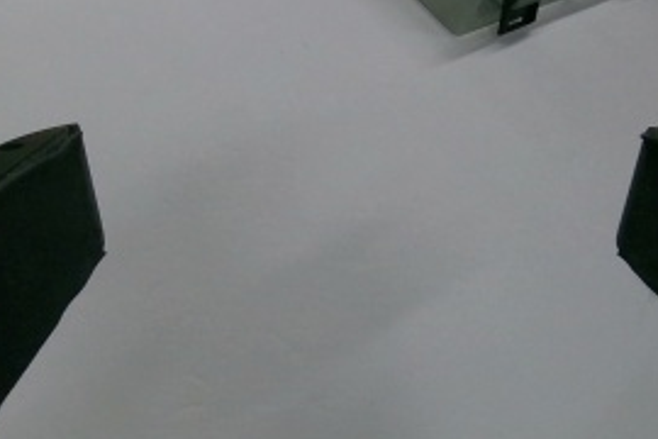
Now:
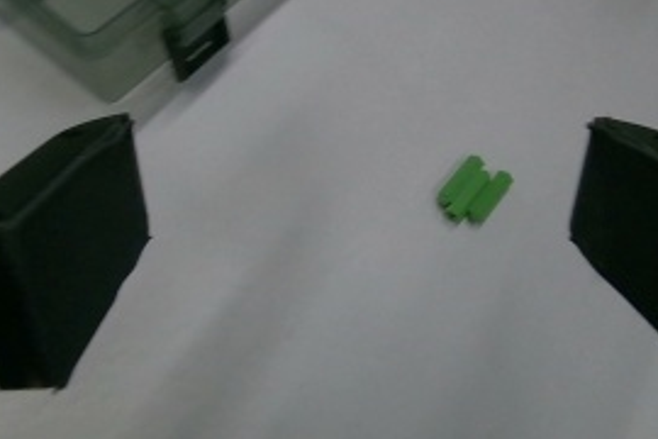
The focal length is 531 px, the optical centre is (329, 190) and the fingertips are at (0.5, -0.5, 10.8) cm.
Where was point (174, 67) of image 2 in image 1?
[500, 23]
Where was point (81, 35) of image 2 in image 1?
out of view
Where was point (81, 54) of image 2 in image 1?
out of view
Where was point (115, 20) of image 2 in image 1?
out of view
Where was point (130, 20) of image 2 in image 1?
out of view
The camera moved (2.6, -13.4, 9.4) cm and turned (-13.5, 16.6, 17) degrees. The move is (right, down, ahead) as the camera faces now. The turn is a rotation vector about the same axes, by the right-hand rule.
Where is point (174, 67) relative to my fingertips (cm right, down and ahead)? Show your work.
Same point in image 1: (500, 23)
Lens distortion: small
Corrected for the turn = (500, 23) rotated by (13.5, -16.6, -17) degrees = (273, -143)
Disparity in y = -143 - 67 = -210 px
Pixels from centre = -143 - 190 = -333 px
Depth = (focal length * move down - pixels from centre * move ahead) / disparity = (531 * (-13.4) - (-333) * 9.4) / (-210) = (-7115.4 - (-3130.2)) / (-210) = -3985.2 / (-210) = 19.0 cm
Right of the camera = (x - centre x) * depth / focal length = (174 - 329) * 19.0 / 531 = -5.5 cm
Down from the camera = (y - centre y) * depth / focal length = (67 - 190) * 19.0 / 531 = -4.4 cm
Offset = (right, down, depth) - fingertips = (-5.5, -4.4, 19.0) - (0.5, -0.5, 10.8) = (-6.0, -3.9, 8.2) cm
Would closing now pinch that exact spot? no
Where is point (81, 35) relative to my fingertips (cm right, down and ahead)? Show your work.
Same point in image 1: out of view, so can't triangulate
Depth by eye ≈ 15.4 cm
Right of the camera = (x - centre x) * depth / focal length = (81 - 329) * 15.4 / 531 = -7.2 cm
Down from the camera = (y - centre y) * depth / focal length = (35 - 190) * 15.4 / 531 = -4.5 cm
Offset = (right, down, depth) - fingertips = (-7.2, -4.5, 15.4) - (0.5, -0.5, 10.8) = (-7.7, -4.0, 4.6) cm
Would closing now pinch that exact spot? no
